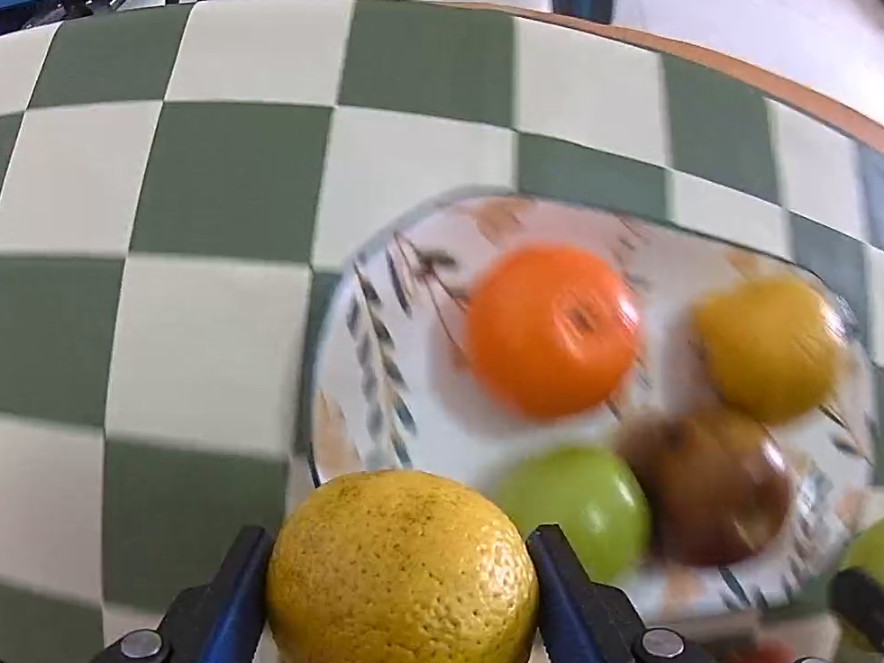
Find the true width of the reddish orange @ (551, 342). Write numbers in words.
six centimetres
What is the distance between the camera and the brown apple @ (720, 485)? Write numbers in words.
sixteen centimetres
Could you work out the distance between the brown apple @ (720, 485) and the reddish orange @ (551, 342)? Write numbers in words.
eight centimetres
